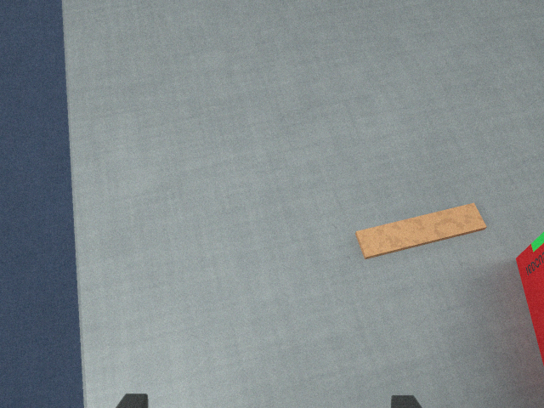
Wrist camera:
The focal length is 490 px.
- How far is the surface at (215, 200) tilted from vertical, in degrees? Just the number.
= 90
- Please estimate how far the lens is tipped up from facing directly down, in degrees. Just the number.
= 29
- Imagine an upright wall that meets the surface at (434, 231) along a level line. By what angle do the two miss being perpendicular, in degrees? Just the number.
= 0
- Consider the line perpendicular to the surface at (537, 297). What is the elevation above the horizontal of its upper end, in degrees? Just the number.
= 0
